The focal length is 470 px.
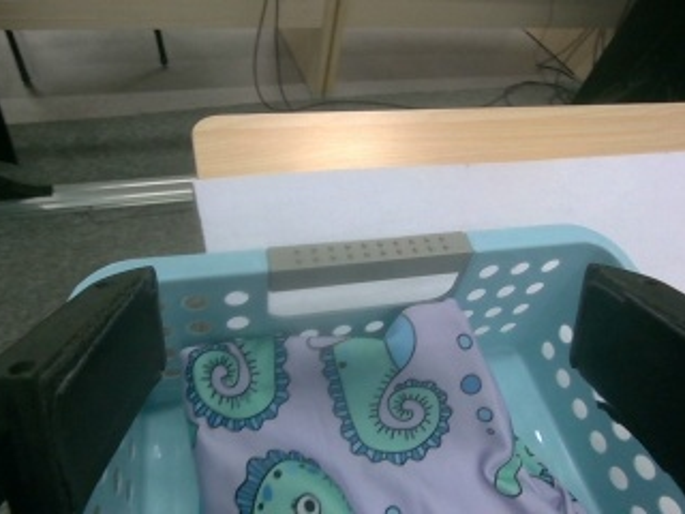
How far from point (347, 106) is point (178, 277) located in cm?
150.2

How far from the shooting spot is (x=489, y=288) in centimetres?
20.6

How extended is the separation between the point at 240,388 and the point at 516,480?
11.3cm

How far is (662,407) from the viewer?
0.077 meters

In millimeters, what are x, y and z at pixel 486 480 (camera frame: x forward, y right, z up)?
(183, 56, -87)

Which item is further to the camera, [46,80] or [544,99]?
[544,99]

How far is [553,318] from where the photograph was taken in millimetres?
226

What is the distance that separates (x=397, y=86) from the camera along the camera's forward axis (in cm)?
169.3

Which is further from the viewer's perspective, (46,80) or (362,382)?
(46,80)

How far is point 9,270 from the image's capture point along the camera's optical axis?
0.955 meters

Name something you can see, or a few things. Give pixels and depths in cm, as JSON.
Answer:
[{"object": "grey handle", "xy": [364, 260], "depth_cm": 17.2}]

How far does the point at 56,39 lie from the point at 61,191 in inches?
30.14

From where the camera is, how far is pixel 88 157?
1206mm

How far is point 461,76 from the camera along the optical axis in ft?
5.981

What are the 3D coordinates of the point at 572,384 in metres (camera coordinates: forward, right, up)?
(0.218, 0.106, -0.059)

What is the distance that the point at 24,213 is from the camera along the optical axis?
1.051m

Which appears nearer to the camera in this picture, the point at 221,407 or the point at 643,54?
the point at 221,407

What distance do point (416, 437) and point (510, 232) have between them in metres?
0.092
